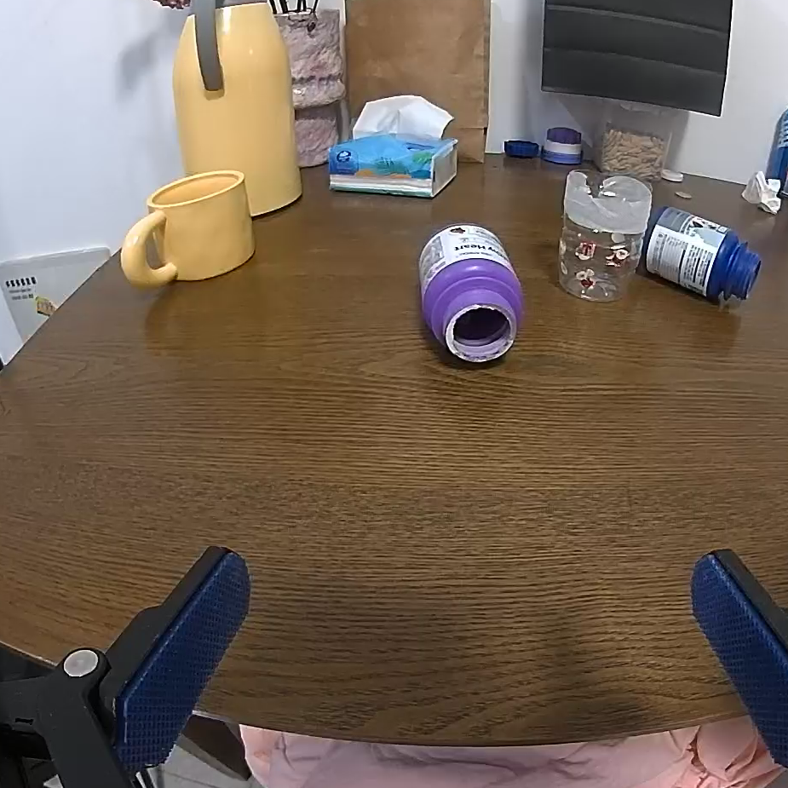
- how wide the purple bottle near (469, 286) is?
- 5.9 centimetres
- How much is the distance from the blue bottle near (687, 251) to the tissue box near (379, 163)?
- 35.7 centimetres
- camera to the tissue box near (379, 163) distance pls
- 55.4 centimetres
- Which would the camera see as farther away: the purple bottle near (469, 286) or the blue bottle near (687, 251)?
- the blue bottle
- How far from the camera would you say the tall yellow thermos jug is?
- 42.0 centimetres
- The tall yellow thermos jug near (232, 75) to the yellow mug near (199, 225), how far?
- 18.4 centimetres
